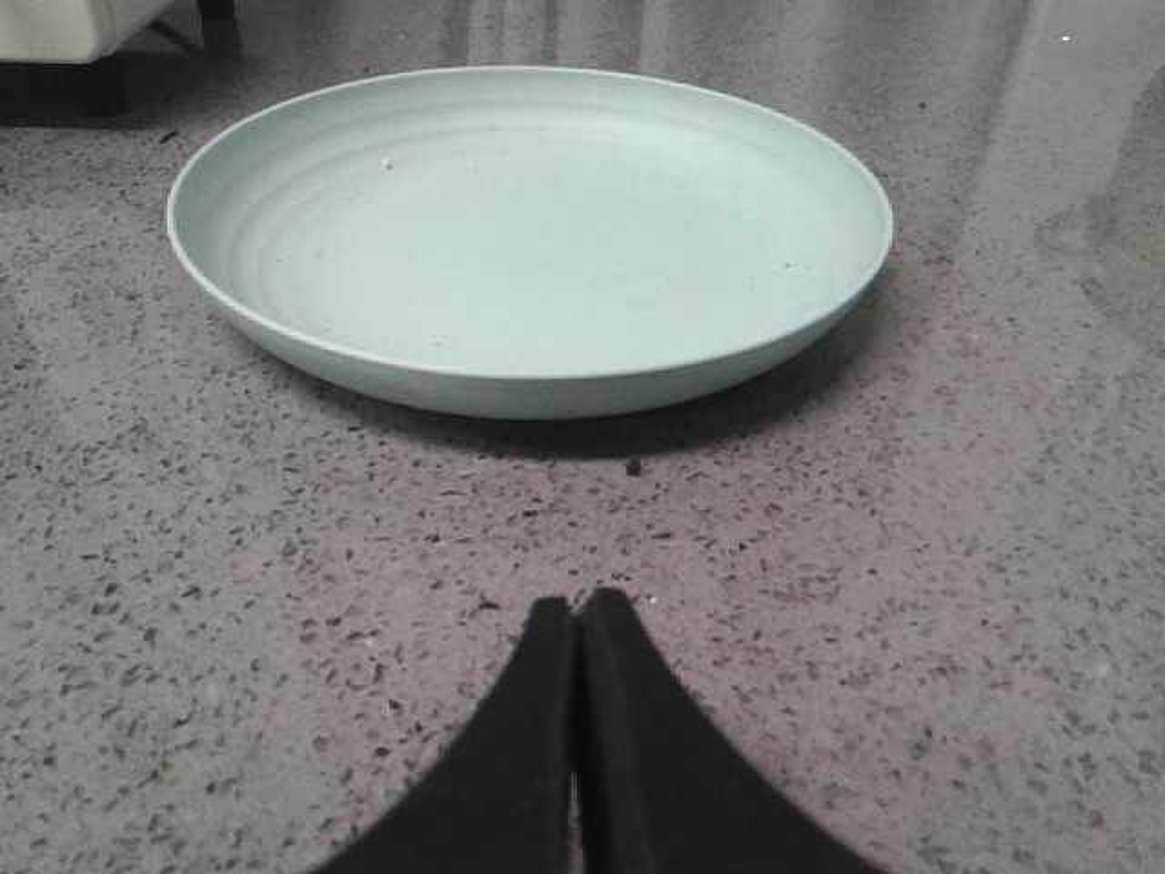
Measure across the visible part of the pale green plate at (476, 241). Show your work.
Physical size ≈ 18.4 cm
Edges: (173, 243), (889, 243)
Size in pixels = 889 - 173 = 716 px
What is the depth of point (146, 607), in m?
0.17
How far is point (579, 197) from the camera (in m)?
0.30
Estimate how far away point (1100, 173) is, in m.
0.35
